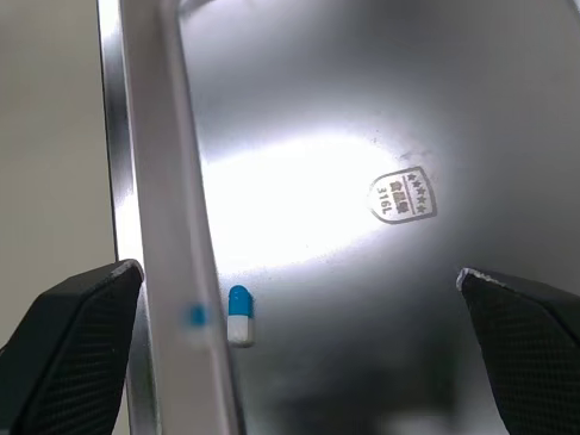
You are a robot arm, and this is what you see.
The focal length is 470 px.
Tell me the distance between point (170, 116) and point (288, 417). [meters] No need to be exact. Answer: 0.12 m
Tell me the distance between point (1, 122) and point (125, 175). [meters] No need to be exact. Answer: 0.10 m
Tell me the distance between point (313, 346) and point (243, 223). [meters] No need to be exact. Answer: 0.05 m
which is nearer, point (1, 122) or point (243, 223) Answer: point (243, 223)
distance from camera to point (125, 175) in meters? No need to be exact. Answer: 0.16 m
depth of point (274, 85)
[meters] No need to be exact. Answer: 0.20 m
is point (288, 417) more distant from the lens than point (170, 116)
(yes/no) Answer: no
